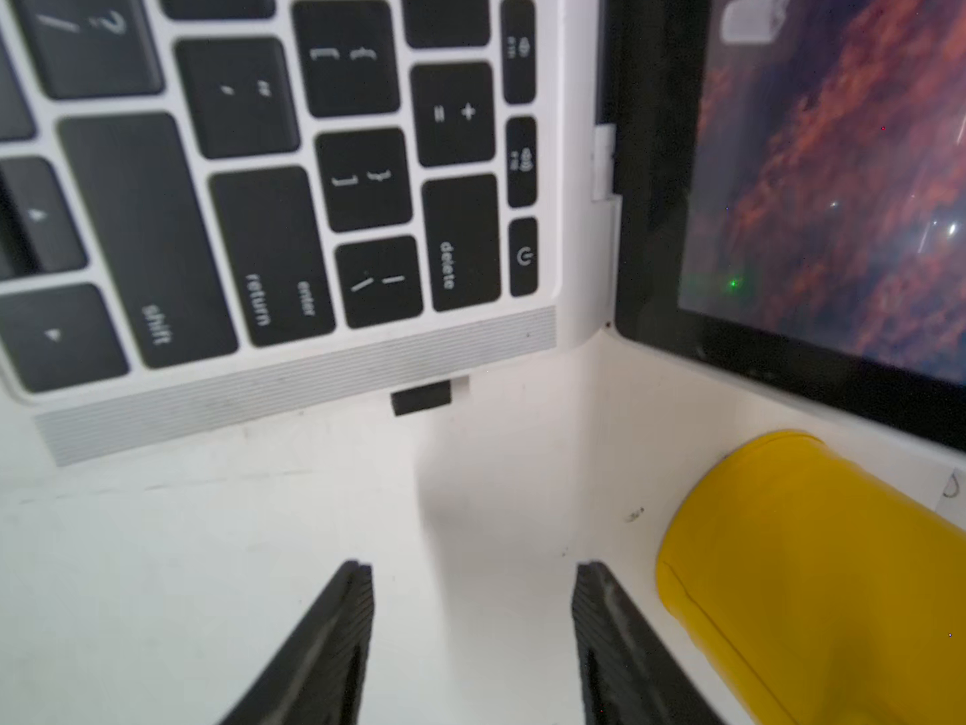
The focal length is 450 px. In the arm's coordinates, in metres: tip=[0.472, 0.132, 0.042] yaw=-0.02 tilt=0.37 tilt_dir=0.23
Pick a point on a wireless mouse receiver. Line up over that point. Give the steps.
Wireless mouse receiver: at (420, 397)
Spot straight below the gripper: (426, 483)
Gap right in the image ~ -0.003 m
Gap up in the image ~ 0.027 m
Image right, in the arm's axes = (cos(yaw), sin(yaw)) = (cos(-0.02), sin(-0.02)) = (1.000, -0.020)
Image up, in the arm's axes = (-sin(yaw), cos(yaw)) = (0.020, 1.000)
Move = gap right * image right + gap up * image up = -0.003 * (1.000, -0.020) + 0.027 * (0.020, 1.000) = (-0.002, 0.027) m
New position = tip + move = (0.472, 0.132) + (-0.002, 0.027) = (0.470, 0.159) m
Distance to move = sqrt((-0.002)**2 + 0.027**2) = 0.027 m
Already lined up (within 0.02 m)? 0.027 >= 0.02, so no
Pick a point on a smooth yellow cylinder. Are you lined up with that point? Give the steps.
Smooth yellow cylinder: at (826, 578)
Spot straight below the gripper: (426, 483)
Gap right in the image ~ 0.110 m
Gap up in the image ~ -0.031 m
Image right, in the arm's axes = (cos(yaw), sin(yaw)) = (cos(-0.02), sin(-0.02)) = (1.000, -0.020)
Image up, in the arm's axes = (-sin(yaw), cos(yaw)) = (0.020, 1.000)
Move = gap right * image right + gap up * image up = 0.110 * (1.000, -0.020) + (-0.031) * (0.020, 1.000) = (0.109, -0.033) m
New position = tip + move = (0.472, 0.132) + (0.109, -0.033) = (0.581, 0.099) m
Distance to move = sqrt(0.109**2 + (-0.033)**2) = 0.114 m
Lined up (within 0.02 m)? 0.114 >= 0.02, so no
